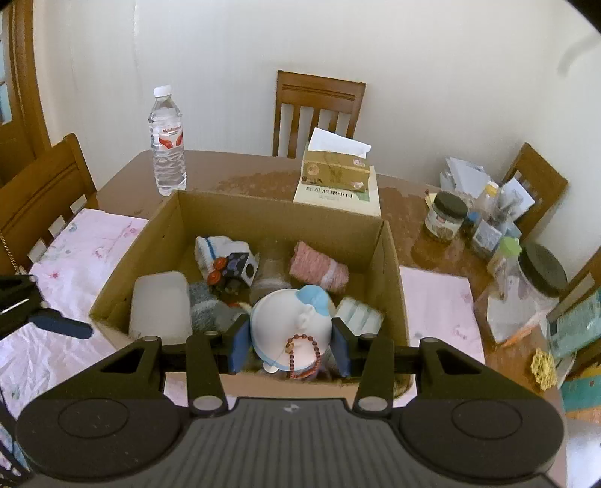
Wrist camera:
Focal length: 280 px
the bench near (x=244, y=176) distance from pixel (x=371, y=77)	85 centimetres
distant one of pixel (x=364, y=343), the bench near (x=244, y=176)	The bench near (x=244, y=176)
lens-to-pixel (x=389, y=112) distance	109 centimetres
